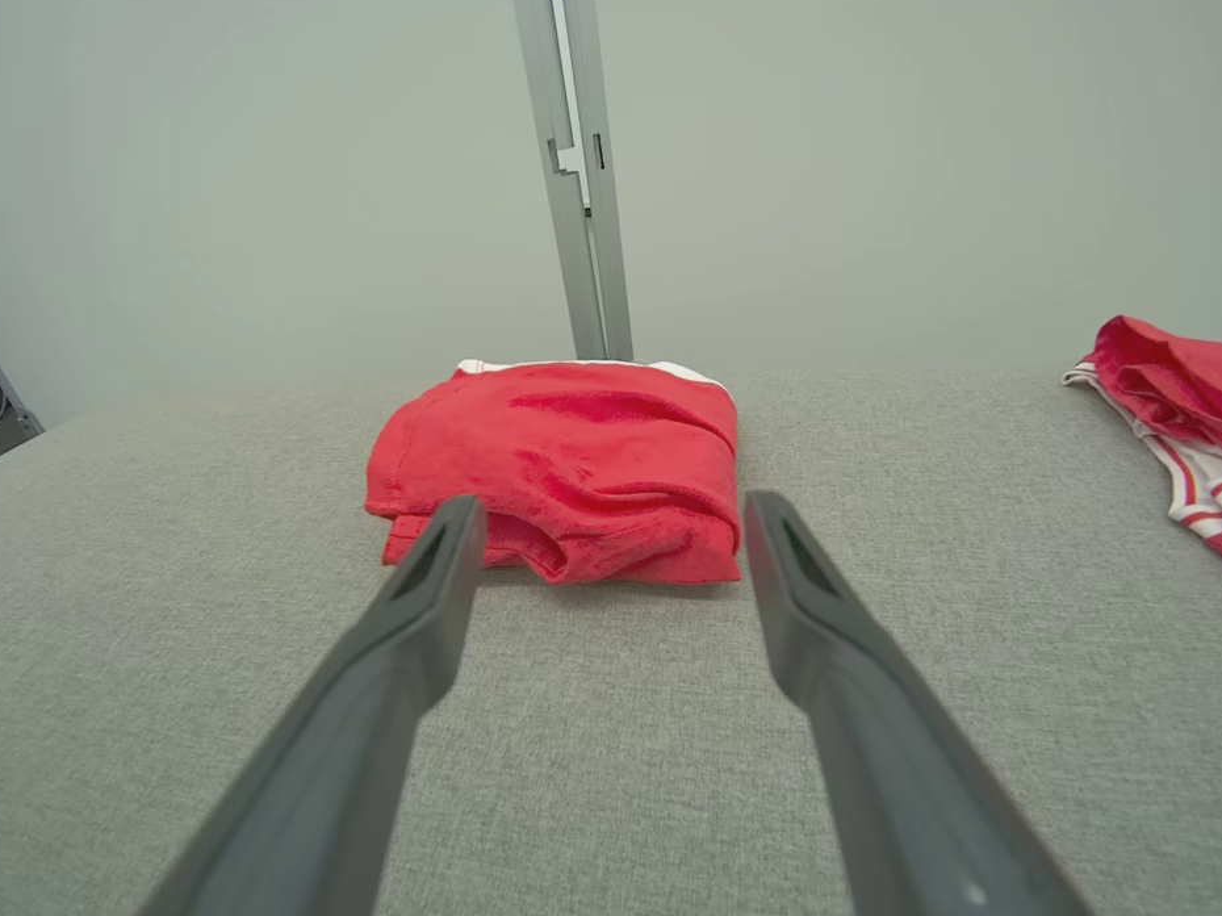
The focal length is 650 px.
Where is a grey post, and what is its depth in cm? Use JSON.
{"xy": [565, 183], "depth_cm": 72.6}
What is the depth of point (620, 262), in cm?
76.0
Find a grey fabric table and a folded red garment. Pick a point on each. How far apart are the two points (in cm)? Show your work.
Grey fabric table: pixel (13, 676), depth ~ 28.9 cm
Folded red garment: pixel (564, 452), depth ~ 28.2 cm
Gap across the image ~ 27.5 cm
Depth gap = 28.9 - 28.2 = 0.7 cm
Straight-line distance = sqrt(gap across the image**2 + depth gap**2) = sqrt(27.5**2 + 0.7**2) = 27.5 cm
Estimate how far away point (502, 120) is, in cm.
70.4
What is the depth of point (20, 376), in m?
1.07
